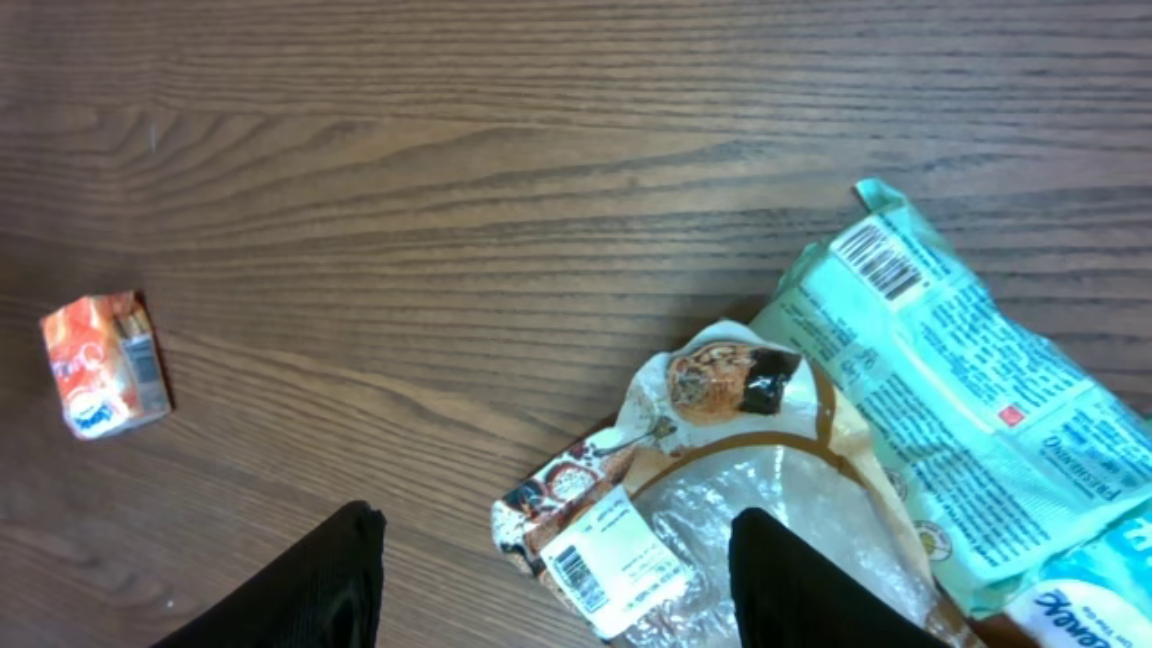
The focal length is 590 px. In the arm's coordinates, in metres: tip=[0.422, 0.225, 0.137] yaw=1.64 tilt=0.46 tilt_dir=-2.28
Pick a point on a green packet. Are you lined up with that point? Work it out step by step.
Green packet: pixel (1014, 449)
Spot straight below the gripper: (677, 395)
Offset right in the picture ≈ 0.097 m
Offset up in the picture ≈ -0.009 m
Picture right, in the arm's axes = (cos(yaw), sin(yaw)) = (cos(1.64), sin(1.64)) = (-0.069, 0.998)
Picture up, in the arm's axes = (-sin(yaw), cos(yaw)) = (-0.998, -0.069)
Move = offset right × picture right + offset up × picture up = 0.097 × (-0.069, 0.998) + (-0.009) × (-0.998, -0.069) = (0.002, 0.097) m
Target = tip + move = (0.422, 0.225) + (0.002, 0.097) = (0.424, 0.322) m
Length of the move = √(0.002² + 0.097²) = 0.097 m
Lined up (within 0.02 m)? 0.097 ≥ 0.02, so no
